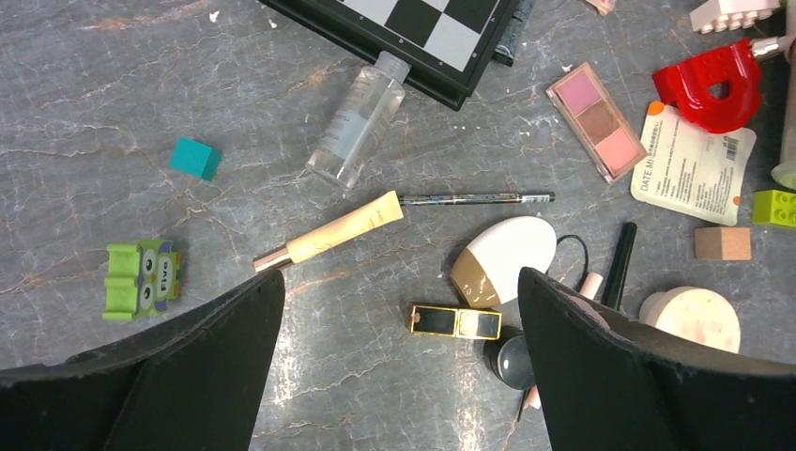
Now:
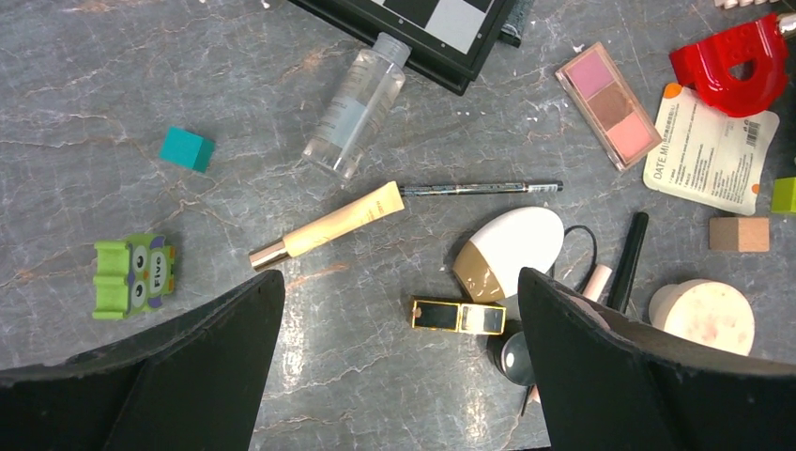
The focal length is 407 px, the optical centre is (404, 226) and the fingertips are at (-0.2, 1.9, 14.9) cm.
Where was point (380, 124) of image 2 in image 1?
[381, 137]
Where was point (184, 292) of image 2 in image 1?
[188, 298]
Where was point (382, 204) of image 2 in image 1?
[382, 213]
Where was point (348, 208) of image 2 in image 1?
[349, 216]
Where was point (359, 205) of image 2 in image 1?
[360, 213]
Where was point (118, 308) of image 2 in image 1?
[127, 309]
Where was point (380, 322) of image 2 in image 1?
[380, 328]
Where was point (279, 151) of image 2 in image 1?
[283, 162]
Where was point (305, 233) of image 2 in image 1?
[308, 240]
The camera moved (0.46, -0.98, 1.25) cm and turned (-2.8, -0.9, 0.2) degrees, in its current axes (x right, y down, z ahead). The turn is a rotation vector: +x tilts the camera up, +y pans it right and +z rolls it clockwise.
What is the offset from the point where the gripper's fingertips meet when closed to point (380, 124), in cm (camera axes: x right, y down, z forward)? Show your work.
In image 1: (381, 137)
Lens distortion: small
Corrected for the turn = (381, 137) rotated by (2.8, 0.9, -0.2) degrees = (387, 116)
Shift in y = 116 − 124 = -8 px, too small to triangulate
Estimated depth ≈ 30.5 cm
Right of the camera = (x − centre x) × depth ÷ focal length = (380 − 404) × 30.5 ÷ 407 = -1.8 cm
Down from the camera = (y − centre y) × depth ÷ focal length = (124 − 226) × 30.5 ÷ 407 = -7.6 cm
From the fingertips = (right, down, depth) − fingertips = (-1.8, -7.6, 30.5) − (-0.2, 1.9, 14.9) = (-1.6, -9.5, 15.6) cm
Between the fingers? no
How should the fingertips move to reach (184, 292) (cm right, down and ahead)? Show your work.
In image 1: (188, 298)
Lens distortion: small
Corrected for the turn = (188, 298) rotated by (2.8, 0.9, -0.2) degrees = (198, 278)
Shift in x = 198 − 184 = 14 px
Pixels from centre = 198 − 404 = -206 px
Depth = (focal length × move right − pixels from centre × move ahead) ÷ shift = (407 × 0.46 − (-206) × 1.25) ÷ 14 = (187.22 − (-257.5)) ÷ 14 = 444.72 ÷ 14 = 31.8 cm
Right of the camera = (x − centre x) × depth ÷ focal length = (184 − 404) × 31.8 ÷ 407 = -17.2 cm
Down from the camera = (y − centre y) × depth ÷ focal length = (292 − 226) × 31.8 ÷ 407 = 5.2 cm
From the fingertips = (right, down, depth) − fingertips = (-17.2, 5.2, 31.8) − (-0.2, 1.9, 14.9) = (-17.0, 3.3, 16.9) cm
Between the fingers? no
